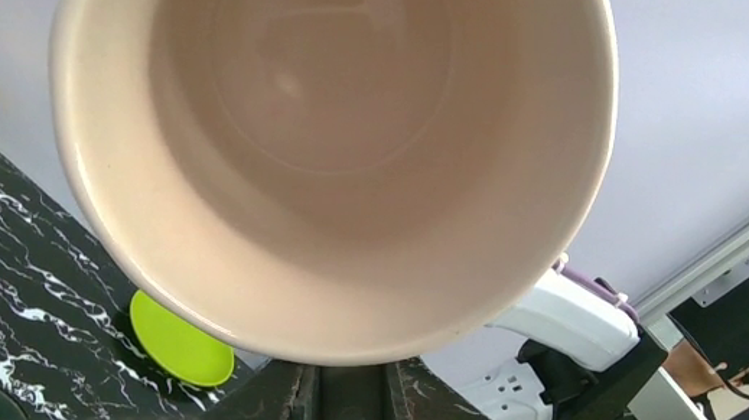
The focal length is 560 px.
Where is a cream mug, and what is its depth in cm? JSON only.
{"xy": [336, 123], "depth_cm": 12.5}
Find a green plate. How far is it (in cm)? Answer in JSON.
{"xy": [189, 354], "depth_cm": 68.6}
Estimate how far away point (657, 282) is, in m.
0.782
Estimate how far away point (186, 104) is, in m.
0.107
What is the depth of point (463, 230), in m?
0.114
